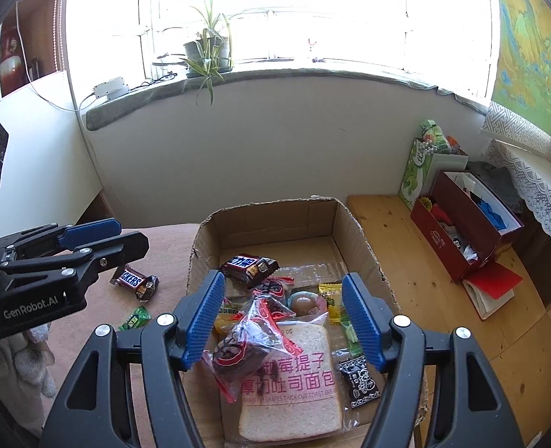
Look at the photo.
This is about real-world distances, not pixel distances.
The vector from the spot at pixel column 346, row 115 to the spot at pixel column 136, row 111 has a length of 25 inches.
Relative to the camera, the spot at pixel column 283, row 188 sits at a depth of 30 inches.
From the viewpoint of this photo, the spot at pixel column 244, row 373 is 5 inches away.
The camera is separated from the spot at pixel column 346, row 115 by 23 inches.
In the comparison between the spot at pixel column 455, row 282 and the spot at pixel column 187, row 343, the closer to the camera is the spot at pixel column 187, row 343.
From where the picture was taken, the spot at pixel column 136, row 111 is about 21 inches away.
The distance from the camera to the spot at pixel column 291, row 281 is 10 inches.
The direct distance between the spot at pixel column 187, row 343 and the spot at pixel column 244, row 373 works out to 4 inches.
